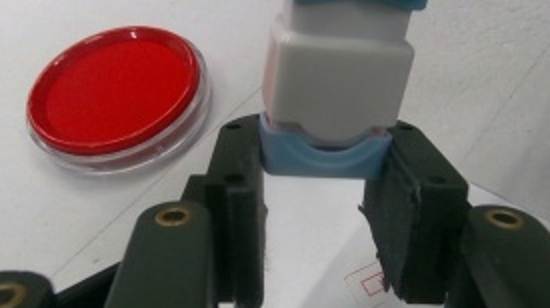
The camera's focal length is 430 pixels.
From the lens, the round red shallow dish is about 7.3 in away.
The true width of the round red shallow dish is 3.0 in.
